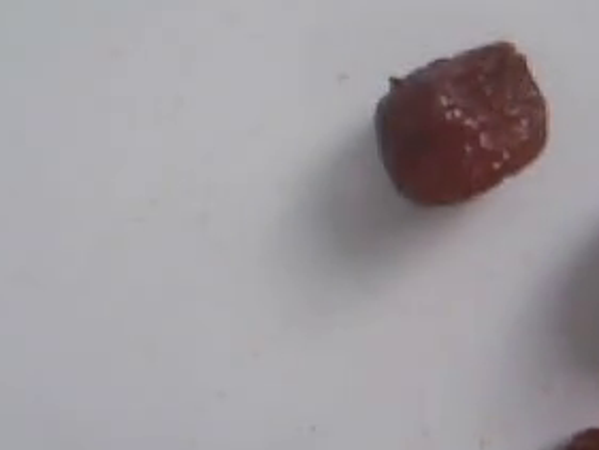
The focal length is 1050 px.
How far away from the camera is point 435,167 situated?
0.491ft

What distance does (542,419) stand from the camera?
175 millimetres

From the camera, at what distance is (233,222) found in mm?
176

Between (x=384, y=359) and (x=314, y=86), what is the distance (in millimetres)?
47

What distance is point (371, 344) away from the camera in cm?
17.7

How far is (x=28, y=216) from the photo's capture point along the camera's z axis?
7.13 inches

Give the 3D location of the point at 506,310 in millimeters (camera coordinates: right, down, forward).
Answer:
(35, 14, 173)

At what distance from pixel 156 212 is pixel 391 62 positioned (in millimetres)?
46

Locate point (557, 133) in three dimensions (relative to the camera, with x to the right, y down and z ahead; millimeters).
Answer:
(41, -15, 166)

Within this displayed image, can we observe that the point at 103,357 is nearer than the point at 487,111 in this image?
No

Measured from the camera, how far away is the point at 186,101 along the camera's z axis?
0.569 ft

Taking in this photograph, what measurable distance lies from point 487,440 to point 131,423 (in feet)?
0.205

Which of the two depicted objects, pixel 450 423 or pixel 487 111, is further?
pixel 450 423

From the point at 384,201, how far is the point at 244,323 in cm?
3.2

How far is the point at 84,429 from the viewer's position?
0.616 ft

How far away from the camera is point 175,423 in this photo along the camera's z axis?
0.607ft

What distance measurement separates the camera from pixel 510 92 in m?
0.151

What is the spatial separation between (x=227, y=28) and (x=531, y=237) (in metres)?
0.059

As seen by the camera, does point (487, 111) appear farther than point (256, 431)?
No

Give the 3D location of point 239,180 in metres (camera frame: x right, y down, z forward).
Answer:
(-0.010, -0.007, 0.175)

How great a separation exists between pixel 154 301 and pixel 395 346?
4.2 centimetres
